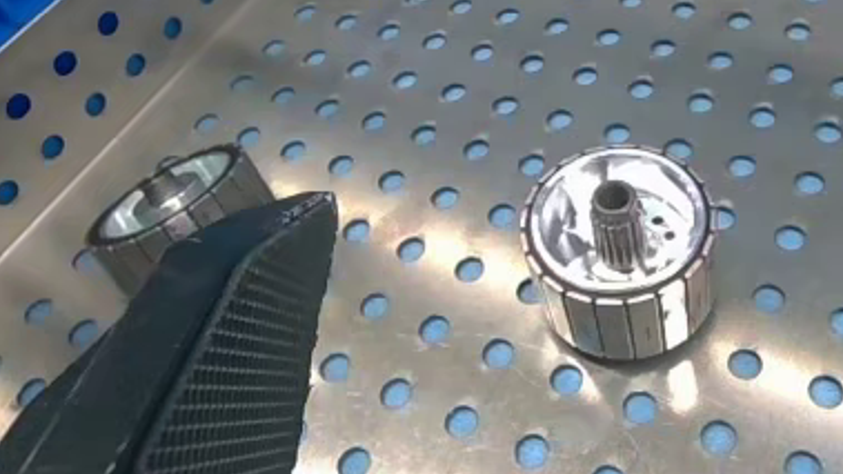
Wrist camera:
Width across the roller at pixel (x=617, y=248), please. 3.7 cm
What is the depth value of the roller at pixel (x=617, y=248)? 17.4 cm
